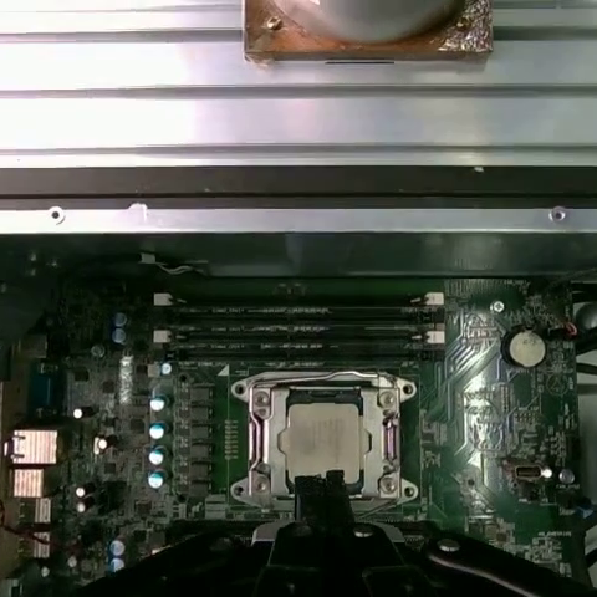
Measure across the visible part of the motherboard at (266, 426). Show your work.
True size ~ 30.0 cm
Edge pixels: (17, 433), (576, 419)
Size in the image = sqrt((576 - 17)**2 + (433 - 419)**2) = 559 px
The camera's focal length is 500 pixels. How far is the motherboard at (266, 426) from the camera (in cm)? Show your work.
Depth = focal length * true size / size in the image = 500 * 30.0 / 559 = 26.8 cm
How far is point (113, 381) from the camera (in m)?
0.279
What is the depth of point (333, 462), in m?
0.264
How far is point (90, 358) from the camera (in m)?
0.281
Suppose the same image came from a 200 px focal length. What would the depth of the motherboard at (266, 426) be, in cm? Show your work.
Depth = focal length * true size / size in the image = 200 * 30.0 / 559 = 10.7 cm
